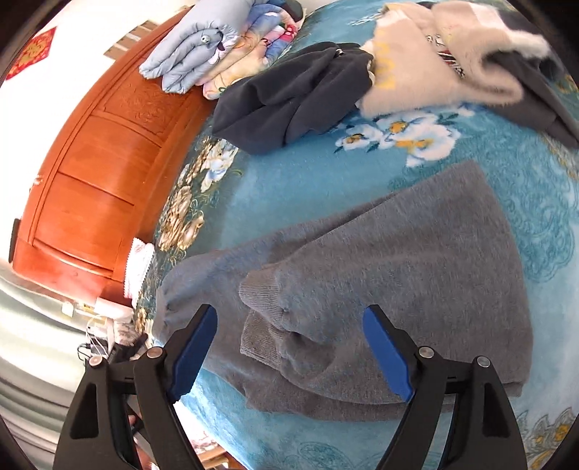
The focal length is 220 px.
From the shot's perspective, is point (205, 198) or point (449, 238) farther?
point (205, 198)

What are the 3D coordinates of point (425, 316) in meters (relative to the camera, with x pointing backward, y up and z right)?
(-0.125, -0.045, 0.092)

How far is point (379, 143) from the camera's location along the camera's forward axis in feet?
0.786

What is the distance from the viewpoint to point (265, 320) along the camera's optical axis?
0.220 meters

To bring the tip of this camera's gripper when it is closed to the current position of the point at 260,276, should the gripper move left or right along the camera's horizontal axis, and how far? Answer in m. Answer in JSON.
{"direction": "left", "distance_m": 0.030}

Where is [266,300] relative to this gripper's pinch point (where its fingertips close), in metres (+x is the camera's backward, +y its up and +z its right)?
(-0.077, -0.011, -0.022)

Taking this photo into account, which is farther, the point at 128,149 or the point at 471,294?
the point at 128,149

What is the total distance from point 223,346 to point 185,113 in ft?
3.234

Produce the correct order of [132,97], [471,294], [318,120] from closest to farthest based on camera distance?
[471,294], [318,120], [132,97]

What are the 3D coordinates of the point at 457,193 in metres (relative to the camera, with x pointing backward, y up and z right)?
(-0.133, 0.044, 0.132)

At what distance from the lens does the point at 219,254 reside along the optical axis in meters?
0.297

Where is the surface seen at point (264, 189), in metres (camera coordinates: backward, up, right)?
(-0.359, 0.099, -0.040)

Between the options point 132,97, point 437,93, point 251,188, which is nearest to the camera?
point 437,93

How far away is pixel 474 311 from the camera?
0.105m

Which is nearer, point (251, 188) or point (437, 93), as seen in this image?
point (437, 93)

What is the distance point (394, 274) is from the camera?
14.7 centimetres

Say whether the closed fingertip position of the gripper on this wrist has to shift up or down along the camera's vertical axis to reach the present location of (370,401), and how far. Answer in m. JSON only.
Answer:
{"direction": "down", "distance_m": 0.073}

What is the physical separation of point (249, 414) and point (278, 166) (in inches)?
14.85

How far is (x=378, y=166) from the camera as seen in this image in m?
0.232

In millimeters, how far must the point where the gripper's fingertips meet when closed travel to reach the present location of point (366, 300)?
62

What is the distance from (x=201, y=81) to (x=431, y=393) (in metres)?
1.107

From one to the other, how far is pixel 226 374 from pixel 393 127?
38.9 centimetres

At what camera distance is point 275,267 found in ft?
0.707

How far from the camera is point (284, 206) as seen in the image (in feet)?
1.022

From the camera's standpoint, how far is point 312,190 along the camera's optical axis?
287 millimetres

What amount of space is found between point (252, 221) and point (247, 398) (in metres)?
0.256

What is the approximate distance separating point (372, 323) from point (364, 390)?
0.251ft
